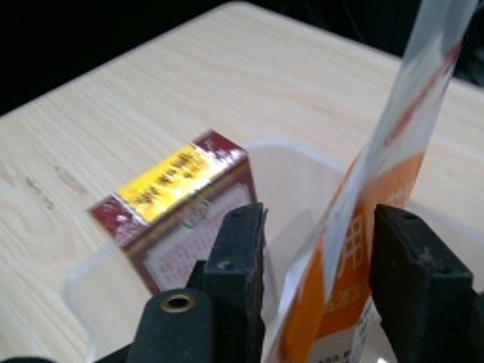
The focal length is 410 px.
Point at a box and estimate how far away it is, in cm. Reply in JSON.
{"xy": [159, 216], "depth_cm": 14.4}
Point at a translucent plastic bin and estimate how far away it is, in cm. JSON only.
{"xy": [299, 178], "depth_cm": 22.0}
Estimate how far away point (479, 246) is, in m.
0.17
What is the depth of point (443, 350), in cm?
7.2
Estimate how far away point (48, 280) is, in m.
0.28
